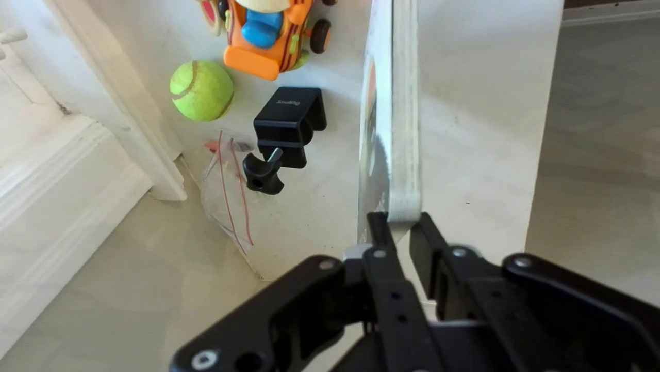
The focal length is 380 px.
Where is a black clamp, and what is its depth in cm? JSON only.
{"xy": [289, 122], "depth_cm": 36.1}
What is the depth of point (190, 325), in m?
0.596
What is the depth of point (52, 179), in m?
0.405
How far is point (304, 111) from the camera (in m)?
0.371
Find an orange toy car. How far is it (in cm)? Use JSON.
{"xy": [267, 39], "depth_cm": 31.2}
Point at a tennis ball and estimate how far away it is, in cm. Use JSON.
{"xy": [201, 90], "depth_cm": 38.8}
